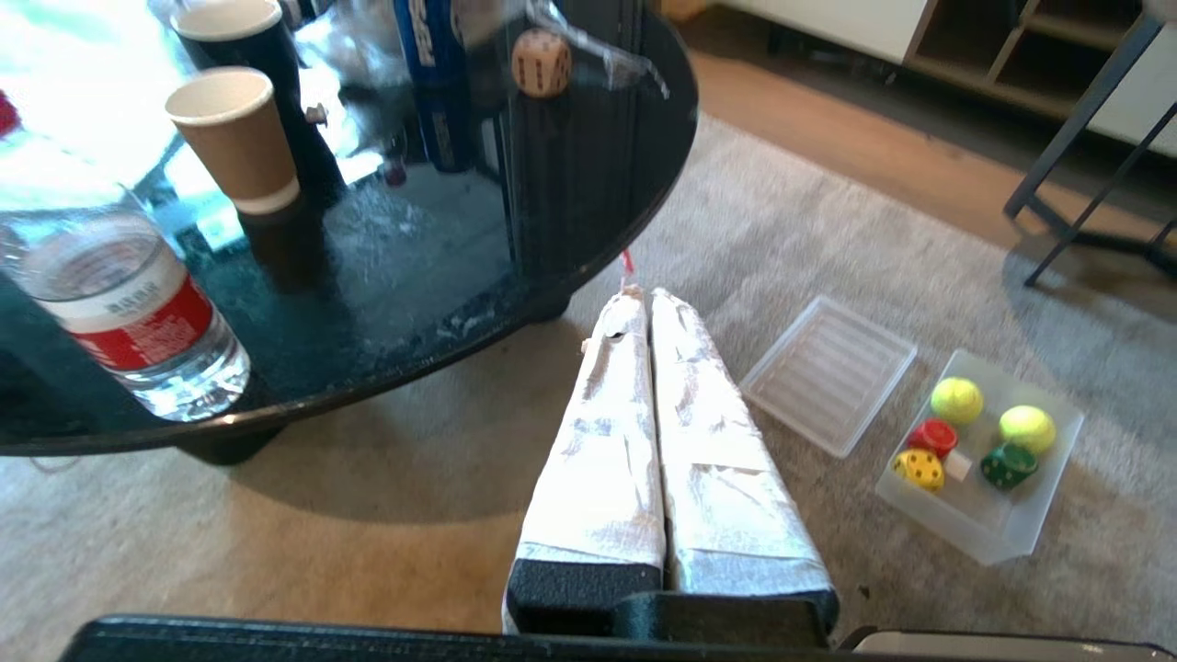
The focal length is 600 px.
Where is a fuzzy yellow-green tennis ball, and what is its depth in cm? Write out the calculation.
Position in the image: (958, 401)
Endpoints: (947, 421), (967, 380)
Span in the image = sqrt((967 - 947)^2 + (421 - 380)^2) = 46 px
True span: about 6.8 cm
Distance from the camera = focal length * true span / span in the image = 600 * 6.8 / 46 = 88.7 cm
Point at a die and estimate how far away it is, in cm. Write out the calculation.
Position in the image: (541, 56)
Endpoints: (512, 63), (570, 63)
Span in the image = 570 - 512 = 58 px
True span: about 6.1 cm
Distance from the camera = focal length * true span / span in the image = 600 * 6.1 / 58 = 63.1 cm
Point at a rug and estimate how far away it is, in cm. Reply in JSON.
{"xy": [353, 530], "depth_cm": 78.9}
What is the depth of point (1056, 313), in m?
1.04
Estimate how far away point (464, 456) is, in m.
0.86
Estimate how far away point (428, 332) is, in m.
0.43
